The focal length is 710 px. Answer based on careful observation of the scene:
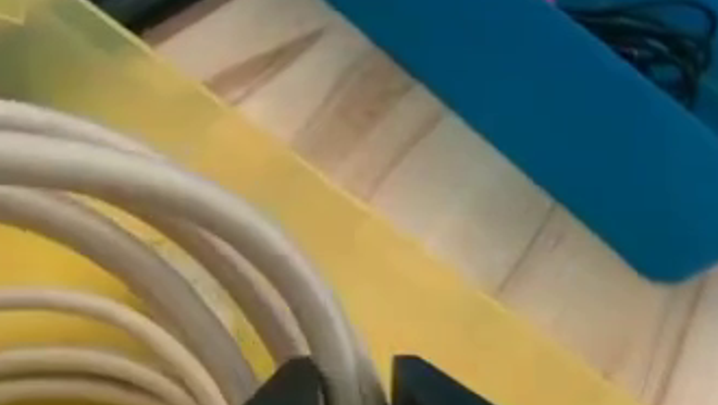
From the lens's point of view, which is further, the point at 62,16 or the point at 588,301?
the point at 588,301

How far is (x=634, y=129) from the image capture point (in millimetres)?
273

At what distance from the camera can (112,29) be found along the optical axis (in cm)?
18.1

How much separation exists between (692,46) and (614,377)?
7.44 inches

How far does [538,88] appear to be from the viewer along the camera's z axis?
11.38 inches

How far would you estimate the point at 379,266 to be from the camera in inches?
7.24

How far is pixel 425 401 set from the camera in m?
0.087

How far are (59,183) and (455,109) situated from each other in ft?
0.838

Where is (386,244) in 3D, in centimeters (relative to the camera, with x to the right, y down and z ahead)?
(0.7, 1.1, 18.0)

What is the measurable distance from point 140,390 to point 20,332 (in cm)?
4.0

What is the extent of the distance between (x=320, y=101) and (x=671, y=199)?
14.0 cm

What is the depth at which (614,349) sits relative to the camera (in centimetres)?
27.0

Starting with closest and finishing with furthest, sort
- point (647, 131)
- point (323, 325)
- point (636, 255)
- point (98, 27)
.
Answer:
point (323, 325) → point (98, 27) → point (647, 131) → point (636, 255)

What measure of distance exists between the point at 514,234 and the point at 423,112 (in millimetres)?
67

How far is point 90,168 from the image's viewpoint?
80 mm

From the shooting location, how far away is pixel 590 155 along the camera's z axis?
289 mm

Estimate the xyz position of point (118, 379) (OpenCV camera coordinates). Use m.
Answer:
(-0.063, 0.047, 0.177)

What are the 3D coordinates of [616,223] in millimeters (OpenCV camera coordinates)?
(104, 9, 295)

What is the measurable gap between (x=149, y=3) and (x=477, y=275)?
6.53 inches

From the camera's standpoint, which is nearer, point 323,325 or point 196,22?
point 323,325

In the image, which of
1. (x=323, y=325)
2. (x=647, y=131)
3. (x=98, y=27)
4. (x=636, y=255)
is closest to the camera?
(x=323, y=325)

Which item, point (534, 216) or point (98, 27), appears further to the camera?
point (534, 216)

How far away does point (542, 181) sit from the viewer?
30.8cm
